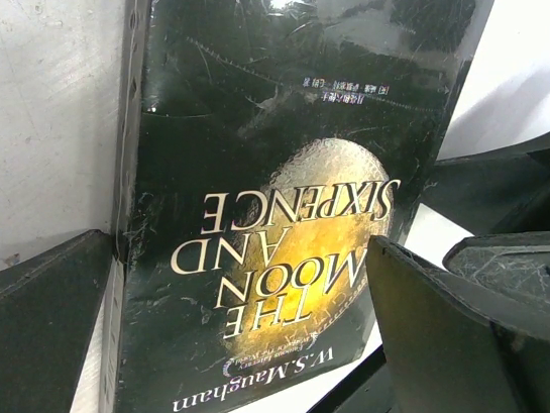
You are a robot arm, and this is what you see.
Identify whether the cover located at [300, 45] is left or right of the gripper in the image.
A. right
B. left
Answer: A
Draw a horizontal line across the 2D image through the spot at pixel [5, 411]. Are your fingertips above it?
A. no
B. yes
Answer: B
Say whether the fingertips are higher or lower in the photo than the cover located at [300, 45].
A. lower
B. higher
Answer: A
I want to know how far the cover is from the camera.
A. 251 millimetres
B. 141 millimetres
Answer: B
